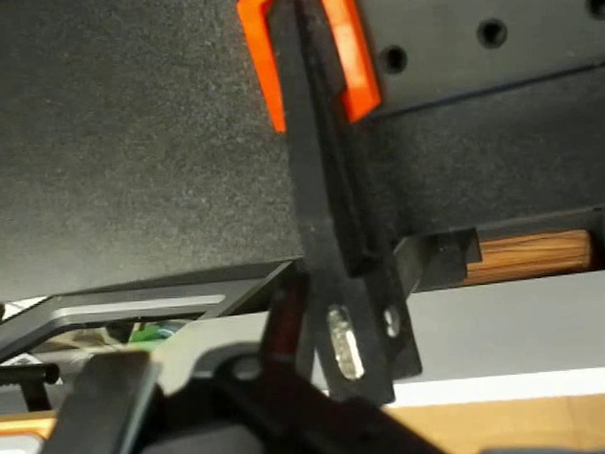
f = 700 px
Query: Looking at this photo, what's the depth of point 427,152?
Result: 8.3 inches
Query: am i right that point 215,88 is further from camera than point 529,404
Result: No
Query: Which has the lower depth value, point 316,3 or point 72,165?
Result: Point 316,3
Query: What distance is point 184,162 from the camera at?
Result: 9.5 inches
